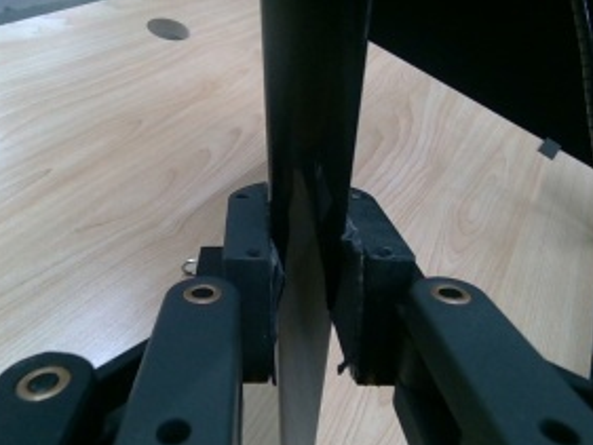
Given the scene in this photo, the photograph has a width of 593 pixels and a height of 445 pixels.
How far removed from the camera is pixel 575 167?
602mm

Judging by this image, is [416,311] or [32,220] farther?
[32,220]

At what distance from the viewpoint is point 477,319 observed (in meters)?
0.071

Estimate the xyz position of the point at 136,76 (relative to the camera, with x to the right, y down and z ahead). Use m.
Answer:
(-0.157, -0.143, 0.433)

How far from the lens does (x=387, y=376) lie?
87 mm

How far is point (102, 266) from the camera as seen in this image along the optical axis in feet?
0.947

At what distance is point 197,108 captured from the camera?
1.419 ft

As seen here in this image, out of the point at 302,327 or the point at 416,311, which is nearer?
the point at 416,311

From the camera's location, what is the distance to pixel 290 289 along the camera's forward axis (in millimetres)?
95

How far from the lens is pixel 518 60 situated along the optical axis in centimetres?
86.6

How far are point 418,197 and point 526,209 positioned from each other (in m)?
0.131

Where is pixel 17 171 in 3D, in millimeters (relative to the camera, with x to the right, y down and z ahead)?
(-203, -37, 314)

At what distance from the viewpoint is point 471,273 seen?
0.408 metres

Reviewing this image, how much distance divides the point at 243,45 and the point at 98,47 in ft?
0.562

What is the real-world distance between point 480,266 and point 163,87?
0.337m

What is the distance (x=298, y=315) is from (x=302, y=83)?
4.8 cm

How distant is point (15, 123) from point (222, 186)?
173mm

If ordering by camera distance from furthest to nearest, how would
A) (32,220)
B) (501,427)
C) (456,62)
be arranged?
(456,62) > (32,220) > (501,427)

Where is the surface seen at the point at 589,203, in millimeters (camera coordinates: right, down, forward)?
(332, -22, 554)

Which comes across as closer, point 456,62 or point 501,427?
point 501,427

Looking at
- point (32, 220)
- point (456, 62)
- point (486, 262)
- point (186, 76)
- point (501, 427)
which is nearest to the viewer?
point (501, 427)

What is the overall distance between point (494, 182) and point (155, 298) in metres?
0.393

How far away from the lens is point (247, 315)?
8.1 cm
